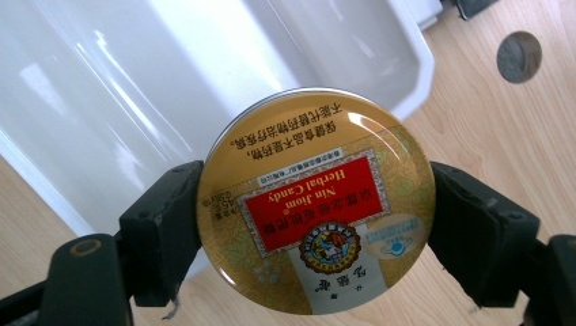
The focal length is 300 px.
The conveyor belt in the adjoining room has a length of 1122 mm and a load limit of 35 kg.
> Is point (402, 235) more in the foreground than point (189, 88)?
Yes
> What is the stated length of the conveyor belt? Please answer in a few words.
1122 mm
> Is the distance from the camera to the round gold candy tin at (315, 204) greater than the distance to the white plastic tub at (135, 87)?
No
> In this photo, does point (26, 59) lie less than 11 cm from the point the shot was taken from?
No
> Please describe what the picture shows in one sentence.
A black gripper holds a round gold tin of Nin Jiom Herbal Candy above a white plastic tray on a light wooden surface.
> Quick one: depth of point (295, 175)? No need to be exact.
Approx. 7 cm
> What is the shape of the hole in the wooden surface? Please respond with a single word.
Round
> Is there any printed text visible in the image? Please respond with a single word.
Yes
